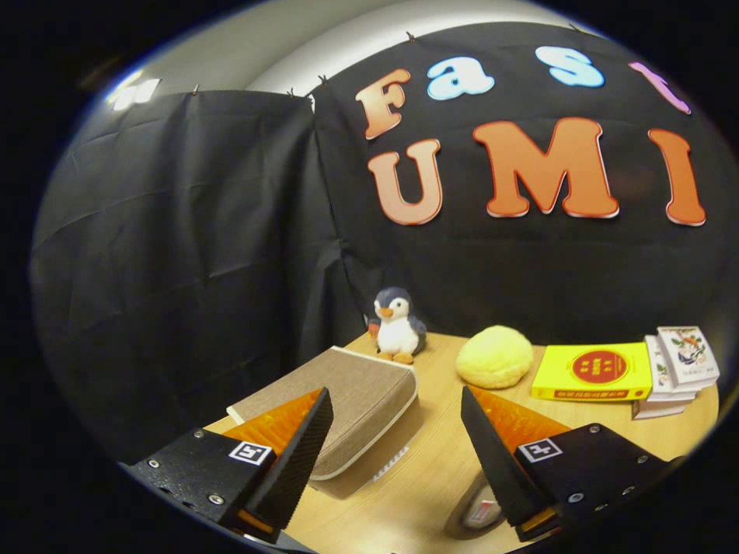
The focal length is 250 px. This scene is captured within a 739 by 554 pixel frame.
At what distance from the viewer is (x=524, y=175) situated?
0.531m

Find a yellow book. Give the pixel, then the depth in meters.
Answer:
[593, 371], 0.330 meters

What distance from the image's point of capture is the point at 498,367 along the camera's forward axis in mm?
446

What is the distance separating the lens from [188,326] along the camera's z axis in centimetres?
72.6

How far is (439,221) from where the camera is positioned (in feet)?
2.543

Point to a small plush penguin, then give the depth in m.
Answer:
(399, 325), 0.672 m

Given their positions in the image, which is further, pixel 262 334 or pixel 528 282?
pixel 262 334

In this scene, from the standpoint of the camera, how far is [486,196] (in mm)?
633

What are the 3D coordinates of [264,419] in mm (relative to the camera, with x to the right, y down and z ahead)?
(-54, 79, 100)

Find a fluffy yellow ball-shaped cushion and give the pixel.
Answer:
[493, 357]

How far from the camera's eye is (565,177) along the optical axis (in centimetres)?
44.9

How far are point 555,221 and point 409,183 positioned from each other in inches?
19.39

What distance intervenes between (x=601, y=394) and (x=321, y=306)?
1.041 meters

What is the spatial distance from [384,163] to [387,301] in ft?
1.905

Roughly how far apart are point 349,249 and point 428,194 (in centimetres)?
47.1

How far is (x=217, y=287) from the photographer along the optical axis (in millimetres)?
822

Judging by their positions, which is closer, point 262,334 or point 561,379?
point 561,379

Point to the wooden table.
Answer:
(430, 479)

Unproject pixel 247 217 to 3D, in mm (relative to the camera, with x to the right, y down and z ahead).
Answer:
(-485, -270, 902)

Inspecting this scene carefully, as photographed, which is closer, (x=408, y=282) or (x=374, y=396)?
(x=374, y=396)

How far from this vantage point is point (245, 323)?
0.880 metres
